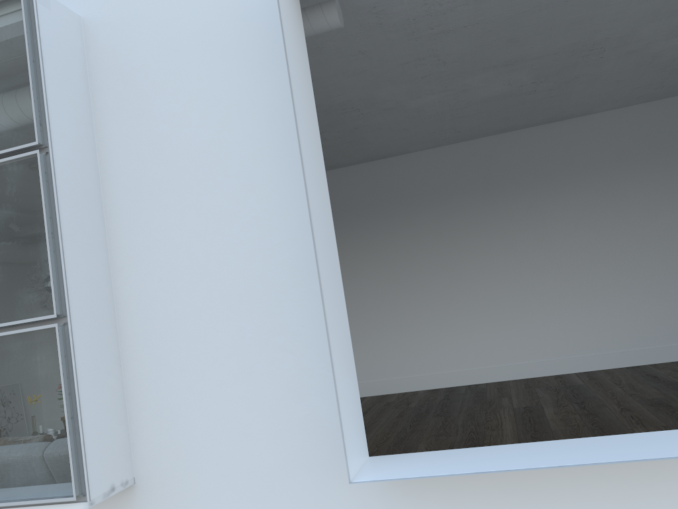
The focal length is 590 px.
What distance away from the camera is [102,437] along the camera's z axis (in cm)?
265

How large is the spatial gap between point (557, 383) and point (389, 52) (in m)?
4.38

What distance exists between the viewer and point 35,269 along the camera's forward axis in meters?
18.5

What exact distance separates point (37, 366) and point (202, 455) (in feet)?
58.6

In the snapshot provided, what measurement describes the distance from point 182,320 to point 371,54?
9.56ft

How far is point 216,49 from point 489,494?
92.7 inches

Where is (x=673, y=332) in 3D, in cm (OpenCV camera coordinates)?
(409, 95, 719)

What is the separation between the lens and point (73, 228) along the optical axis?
271 cm

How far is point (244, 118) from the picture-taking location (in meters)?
2.77

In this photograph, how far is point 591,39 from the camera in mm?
5119

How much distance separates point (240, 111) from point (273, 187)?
0.40 meters

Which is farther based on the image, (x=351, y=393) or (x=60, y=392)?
(x=60, y=392)

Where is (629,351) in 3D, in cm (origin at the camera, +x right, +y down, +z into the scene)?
(360, 120, 729)

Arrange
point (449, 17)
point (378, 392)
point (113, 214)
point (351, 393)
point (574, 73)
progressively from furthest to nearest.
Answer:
point (378, 392), point (574, 73), point (449, 17), point (113, 214), point (351, 393)

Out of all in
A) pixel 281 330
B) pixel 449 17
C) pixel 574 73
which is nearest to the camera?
pixel 281 330

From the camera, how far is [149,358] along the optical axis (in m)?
2.84

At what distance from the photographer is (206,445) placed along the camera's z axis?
2738 millimetres

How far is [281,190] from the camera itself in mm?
2709

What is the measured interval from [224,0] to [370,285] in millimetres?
5684

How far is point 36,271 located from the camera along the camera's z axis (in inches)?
729

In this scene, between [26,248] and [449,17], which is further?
[26,248]

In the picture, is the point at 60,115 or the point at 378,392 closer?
the point at 60,115

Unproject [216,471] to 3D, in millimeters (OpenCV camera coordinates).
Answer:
(-565, 1003, 2717)
